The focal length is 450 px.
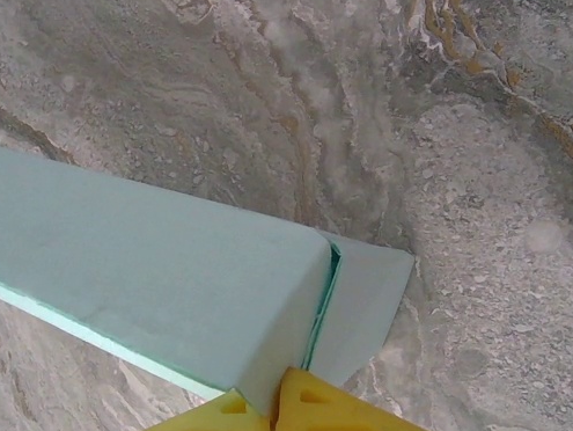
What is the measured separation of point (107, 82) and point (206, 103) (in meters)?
0.071

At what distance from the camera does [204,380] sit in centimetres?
7.2

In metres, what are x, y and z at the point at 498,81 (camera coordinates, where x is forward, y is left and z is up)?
(0.178, -0.081, 0.051)

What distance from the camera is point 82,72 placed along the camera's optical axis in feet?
0.872

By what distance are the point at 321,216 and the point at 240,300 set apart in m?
0.121

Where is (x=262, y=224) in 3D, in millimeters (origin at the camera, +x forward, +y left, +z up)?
(100, 5, -2)

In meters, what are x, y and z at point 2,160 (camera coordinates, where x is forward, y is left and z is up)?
(0.131, 0.084, 0.016)

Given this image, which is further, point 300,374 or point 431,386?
point 431,386

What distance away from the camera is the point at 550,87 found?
0.171 metres

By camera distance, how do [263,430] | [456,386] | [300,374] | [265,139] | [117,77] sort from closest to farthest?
[263,430] < [300,374] < [456,386] < [265,139] < [117,77]

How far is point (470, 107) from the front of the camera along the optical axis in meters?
0.181

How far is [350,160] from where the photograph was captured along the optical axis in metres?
0.199

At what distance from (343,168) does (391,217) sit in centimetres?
3.0

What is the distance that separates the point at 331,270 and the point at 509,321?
108 millimetres

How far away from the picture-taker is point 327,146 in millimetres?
203

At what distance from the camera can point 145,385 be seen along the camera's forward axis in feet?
0.765

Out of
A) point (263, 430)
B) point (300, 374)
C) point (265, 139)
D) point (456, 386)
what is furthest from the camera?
point (265, 139)

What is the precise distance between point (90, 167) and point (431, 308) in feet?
0.653

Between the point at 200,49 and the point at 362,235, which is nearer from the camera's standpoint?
the point at 362,235

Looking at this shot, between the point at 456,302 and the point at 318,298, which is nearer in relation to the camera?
the point at 318,298

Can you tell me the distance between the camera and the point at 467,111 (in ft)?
0.595

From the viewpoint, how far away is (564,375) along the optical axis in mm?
162

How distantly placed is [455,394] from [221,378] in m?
0.135
